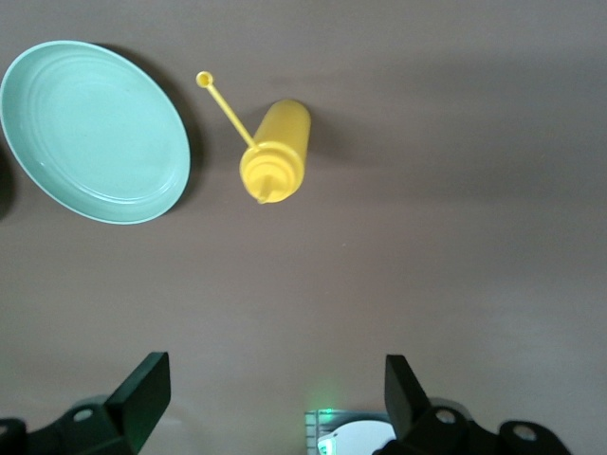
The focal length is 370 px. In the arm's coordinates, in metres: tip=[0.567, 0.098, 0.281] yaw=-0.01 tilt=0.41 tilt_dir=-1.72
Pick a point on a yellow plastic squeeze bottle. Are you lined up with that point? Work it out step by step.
Yellow plastic squeeze bottle: at (272, 163)
Spot straight below the gripper: (308, 156)
Offset right in the image ≈ -0.019 m
Offset up in the image ≈ 0.045 m
Image right, in the arm's axes = (cos(yaw), sin(yaw)) = (cos(-0.01), sin(-0.01)) = (1.000, -0.010)
Image up, in the arm's axes = (-sin(yaw), cos(yaw)) = (0.010, 1.000)
Move = offset right × image right + offset up × image up = -0.019 × (1.000, -0.010) + 0.045 × (0.010, 1.000) = (-0.019, 0.045) m
New position = tip + move = (0.567, 0.098) + (-0.019, 0.045) = (0.548, 0.143) m
Length of the move = √((-0.019)² + 0.045²) = 0.049 m
Lined up (within 0.02 m)? 0.049 ≥ 0.02, so no
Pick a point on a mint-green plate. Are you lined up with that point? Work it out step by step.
Mint-green plate: at (96, 133)
Spot straight below the gripper: (308, 156)
Offset right in the image ≈ -0.236 m
Offset up in the image ≈ 0.026 m
Image right, in the arm's axes = (cos(yaw), sin(yaw)) = (cos(-0.01), sin(-0.01)) = (1.000, -0.010)
Image up, in the arm's axes = (-sin(yaw), cos(yaw)) = (0.010, 1.000)
Move = offset right × image right + offset up × image up = -0.236 × (1.000, -0.010) + 0.026 × (0.010, 1.000) = (-0.236, 0.028) m
New position = tip + move = (0.567, 0.098) + (-0.236, 0.028) = (0.331, 0.126) m
Length of the move = √((-0.236)² + 0.028²) = 0.238 m
Lined up (within 0.02 m)? 0.238 ≥ 0.02, so no
